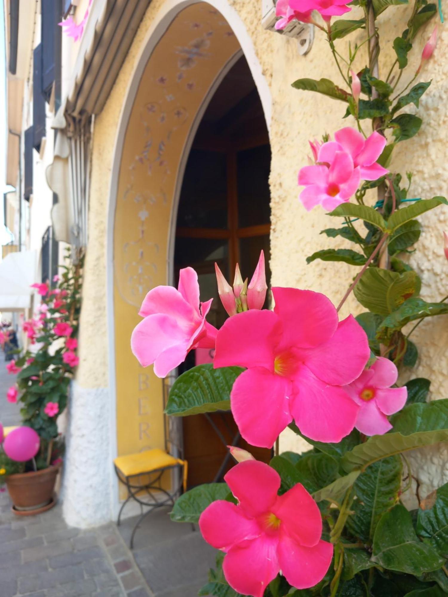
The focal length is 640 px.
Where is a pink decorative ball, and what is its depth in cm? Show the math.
Pixel: (21, 444)
Edges: (6, 454), (37, 434)
Apparent size = √((37 - 6)² + (454 - 434)²) = 37 px
Real size ≈ 25.6 cm
Distance = focal length · real size / apparent size = 640 · 25.6 / 37 = 442.8 cm
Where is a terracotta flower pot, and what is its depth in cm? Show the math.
Pixel: (32, 490)
Edges: (12, 506), (58, 471)
Apparent size = √((58 - 12)² + (506 - 471)²) = 58 px
Real size ≈ 41.5 cm
Distance = focal length · real size / apparent size = 640 · 41.5 / 58 = 457.9 cm
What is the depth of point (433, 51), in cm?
198.2
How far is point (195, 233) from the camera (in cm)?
502.1
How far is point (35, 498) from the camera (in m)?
4.601
